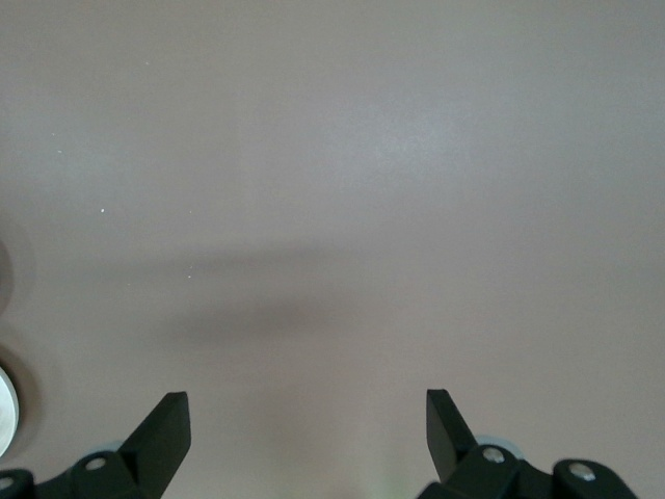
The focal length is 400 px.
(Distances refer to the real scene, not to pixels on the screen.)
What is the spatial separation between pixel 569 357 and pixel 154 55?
753mm

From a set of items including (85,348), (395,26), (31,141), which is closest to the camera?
(395,26)

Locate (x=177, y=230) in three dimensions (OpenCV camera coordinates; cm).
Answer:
(-23.5, -3.1, 59.6)

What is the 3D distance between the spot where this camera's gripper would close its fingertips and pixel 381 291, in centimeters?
44.5

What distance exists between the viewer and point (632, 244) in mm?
581

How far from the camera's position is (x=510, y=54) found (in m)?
0.547

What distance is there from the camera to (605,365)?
608mm

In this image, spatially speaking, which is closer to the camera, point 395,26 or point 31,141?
point 395,26

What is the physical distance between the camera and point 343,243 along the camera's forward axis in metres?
0.592

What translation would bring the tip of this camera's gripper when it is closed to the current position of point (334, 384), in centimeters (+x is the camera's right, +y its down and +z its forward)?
(0.9, 14.7, 46.0)

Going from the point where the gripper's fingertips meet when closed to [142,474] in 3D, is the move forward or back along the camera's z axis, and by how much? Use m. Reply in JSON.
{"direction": "back", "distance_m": 0.049}

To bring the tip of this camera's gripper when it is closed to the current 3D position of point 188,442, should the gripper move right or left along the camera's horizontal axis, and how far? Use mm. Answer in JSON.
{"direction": "left", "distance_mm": 46}

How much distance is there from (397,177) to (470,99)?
14.6 centimetres

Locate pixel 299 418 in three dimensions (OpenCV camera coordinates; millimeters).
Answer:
(-56, 265, 634)

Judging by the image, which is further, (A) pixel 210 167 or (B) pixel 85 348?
(B) pixel 85 348

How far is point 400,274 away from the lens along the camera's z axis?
0.597 meters

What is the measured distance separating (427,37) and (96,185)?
0.519 m

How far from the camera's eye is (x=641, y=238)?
0.579m

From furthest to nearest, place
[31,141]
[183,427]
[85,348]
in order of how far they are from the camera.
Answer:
[85,348]
[31,141]
[183,427]

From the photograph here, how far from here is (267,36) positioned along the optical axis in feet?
1.812

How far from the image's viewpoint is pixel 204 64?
56.0cm

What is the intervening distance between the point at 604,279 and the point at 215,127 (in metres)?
0.609

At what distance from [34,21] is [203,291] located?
44.3 centimetres

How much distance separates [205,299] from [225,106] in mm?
285

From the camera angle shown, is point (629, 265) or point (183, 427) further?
point (629, 265)

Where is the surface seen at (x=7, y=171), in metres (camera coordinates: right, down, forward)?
(-0.484, -0.118, 0.588)

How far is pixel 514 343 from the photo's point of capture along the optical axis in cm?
60.7
